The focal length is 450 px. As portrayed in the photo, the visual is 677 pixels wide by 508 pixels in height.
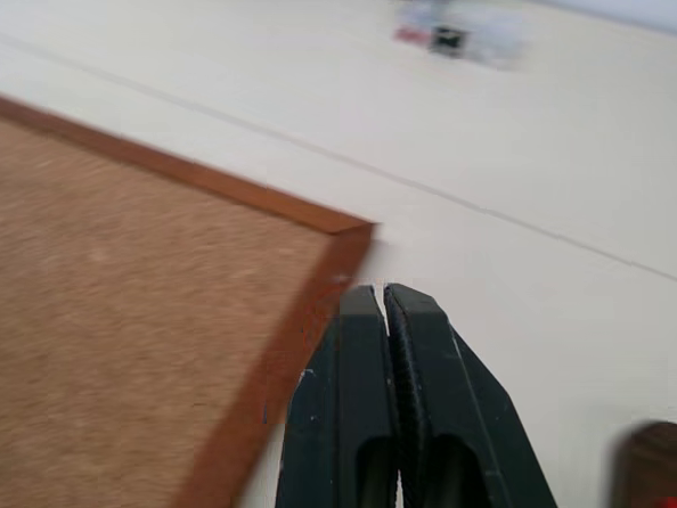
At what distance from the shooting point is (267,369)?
0.177 metres

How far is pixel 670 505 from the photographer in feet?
0.511

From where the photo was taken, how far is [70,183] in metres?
0.239

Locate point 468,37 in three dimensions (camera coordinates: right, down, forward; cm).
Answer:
(12.3, -20.5, 42.5)

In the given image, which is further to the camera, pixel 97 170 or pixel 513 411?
pixel 97 170

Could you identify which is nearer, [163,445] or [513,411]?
[513,411]

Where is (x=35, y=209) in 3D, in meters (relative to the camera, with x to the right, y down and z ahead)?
(-0.154, -0.023, 0.225)

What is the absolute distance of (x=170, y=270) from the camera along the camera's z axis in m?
0.206

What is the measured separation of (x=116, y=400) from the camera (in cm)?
16.3

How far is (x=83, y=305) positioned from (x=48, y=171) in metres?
0.102

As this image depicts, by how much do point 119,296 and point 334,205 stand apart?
12.2cm

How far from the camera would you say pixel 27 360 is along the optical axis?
170mm

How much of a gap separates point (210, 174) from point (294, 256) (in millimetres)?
77

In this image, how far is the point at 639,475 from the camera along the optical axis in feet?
0.537

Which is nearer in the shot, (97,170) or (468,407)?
(468,407)

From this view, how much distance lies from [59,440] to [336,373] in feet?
0.444

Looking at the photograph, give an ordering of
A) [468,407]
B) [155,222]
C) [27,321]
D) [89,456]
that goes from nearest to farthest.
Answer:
[468,407] → [89,456] → [27,321] → [155,222]

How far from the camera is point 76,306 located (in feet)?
0.617

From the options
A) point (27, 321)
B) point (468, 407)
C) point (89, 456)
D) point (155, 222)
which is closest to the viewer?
point (468, 407)

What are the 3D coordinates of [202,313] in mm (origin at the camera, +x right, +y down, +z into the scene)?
(-59, 26, 192)

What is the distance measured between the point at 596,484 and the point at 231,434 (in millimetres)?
137

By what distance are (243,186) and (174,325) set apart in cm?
9.3

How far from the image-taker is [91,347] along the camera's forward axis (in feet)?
0.579
